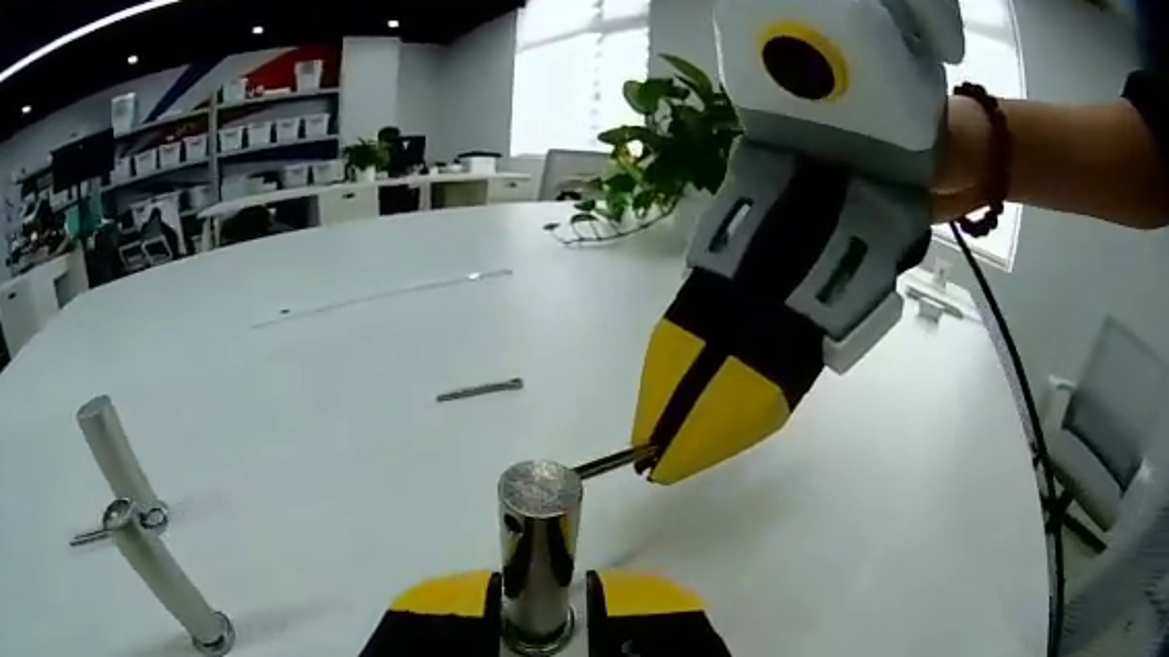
Depth of the upright metal pin from the viewer (inches)? A rough figure will do. Answer: 4
